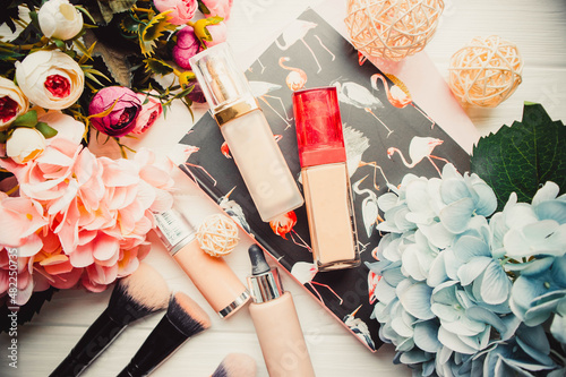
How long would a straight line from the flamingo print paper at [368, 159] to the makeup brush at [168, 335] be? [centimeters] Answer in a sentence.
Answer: Between the flamingo print paper at [368, 159] and the makeup brush at [168, 335], the distance is 17.6 cm.
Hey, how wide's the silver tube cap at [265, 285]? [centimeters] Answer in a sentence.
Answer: The silver tube cap at [265, 285] has a width of 2.0 cm.
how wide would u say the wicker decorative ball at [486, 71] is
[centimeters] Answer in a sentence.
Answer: Edge to edge, the wicker decorative ball at [486, 71] spans 4.7 cm.
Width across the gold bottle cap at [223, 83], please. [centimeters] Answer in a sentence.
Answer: The real width of the gold bottle cap at [223, 83] is roughly 2.6 cm.
